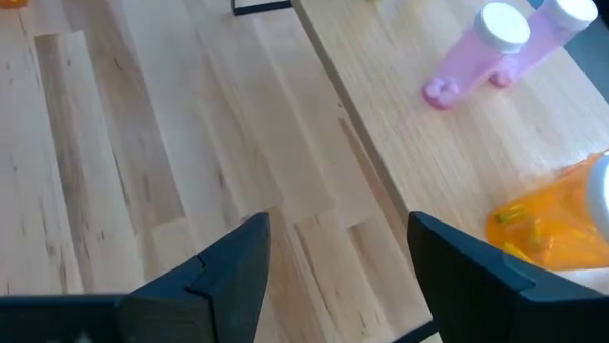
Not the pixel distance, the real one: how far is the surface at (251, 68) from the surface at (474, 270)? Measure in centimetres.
34.4
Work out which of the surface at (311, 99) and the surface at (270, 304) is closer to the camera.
surface at (270, 304)
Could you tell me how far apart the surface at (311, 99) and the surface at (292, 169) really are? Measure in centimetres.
8.9
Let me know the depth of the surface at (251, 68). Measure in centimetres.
37.1
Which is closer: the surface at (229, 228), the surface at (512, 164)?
surface at (512, 164)
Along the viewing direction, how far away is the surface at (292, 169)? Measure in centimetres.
33.4
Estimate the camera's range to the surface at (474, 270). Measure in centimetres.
6.9
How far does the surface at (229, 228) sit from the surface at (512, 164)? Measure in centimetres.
22.8
